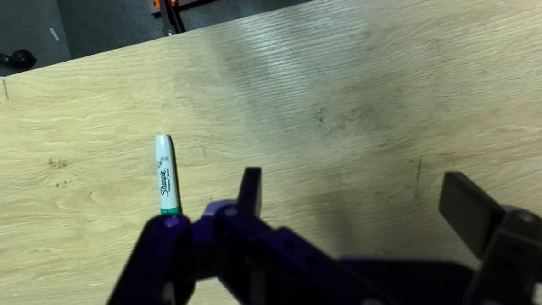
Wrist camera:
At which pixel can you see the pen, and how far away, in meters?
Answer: (166, 173), 0.398 m
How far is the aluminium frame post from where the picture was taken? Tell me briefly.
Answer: I don't see any aluminium frame post in this image.
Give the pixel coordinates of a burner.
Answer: I can't find the burner in this picture.
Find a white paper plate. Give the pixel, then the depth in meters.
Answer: This image doesn't seem to have a white paper plate in it.
